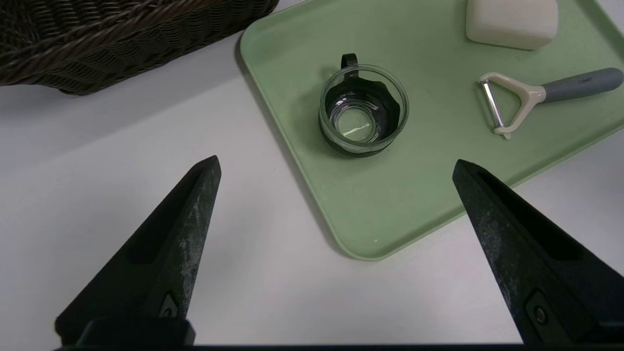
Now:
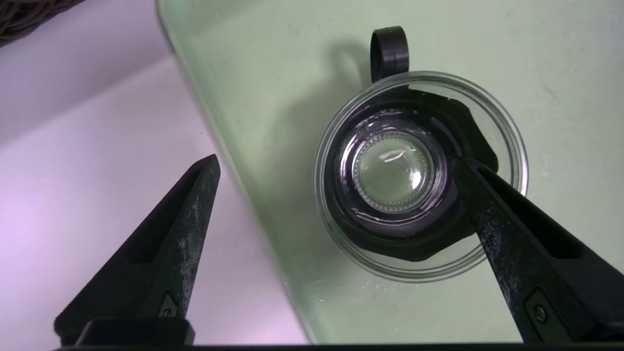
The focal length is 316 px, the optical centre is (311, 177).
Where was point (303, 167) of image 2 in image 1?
[311, 125]
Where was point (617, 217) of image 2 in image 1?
[467, 144]
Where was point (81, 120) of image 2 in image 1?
[187, 106]
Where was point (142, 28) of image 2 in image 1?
[225, 62]
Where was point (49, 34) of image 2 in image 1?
[174, 65]
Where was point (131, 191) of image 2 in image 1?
[214, 142]
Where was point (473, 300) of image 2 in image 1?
[406, 189]
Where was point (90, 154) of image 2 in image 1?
[191, 123]
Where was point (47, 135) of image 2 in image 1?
[166, 114]
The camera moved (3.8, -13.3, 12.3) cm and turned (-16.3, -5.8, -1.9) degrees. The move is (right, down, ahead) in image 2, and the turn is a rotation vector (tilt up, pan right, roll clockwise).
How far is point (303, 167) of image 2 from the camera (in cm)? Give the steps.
In image 1: (311, 125)
Lens distortion: small
Corrected for the turn = (311, 125) rotated by (16.3, 5.8, 1.9) degrees = (348, 25)
Disparity in y = 25 - 167 = -142 px
Pixels from centre = 25 - 177 = -152 px
Depth = (focal length * move down - pixels from centre * move ahead) / disparity = (316 * (-13.3) - (-152) * 12.3) / (-142) = (-4202.8 - (-1869.6)) / (-142) = -2333.2 / (-142) = 16.4 cm
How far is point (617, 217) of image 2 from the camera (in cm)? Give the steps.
In image 1: (467, 144)
Lens distortion: small
Corrected for the turn = (467, 144) rotated by (16.3, 5.8, 1.9) degrees = (526, 49)
Disparity in y = 49 - 217 = -168 px
Pixels from centre = 49 - 177 = -128 px
Depth = (focal length * move down - pixels from centre * move ahead) / disparity = (316 * (-13.3) - (-128) * 12.3) / (-168) = (-4202.8 - (-1574.4)) / (-168) = -2628.4 / (-168) = 15.6 cm
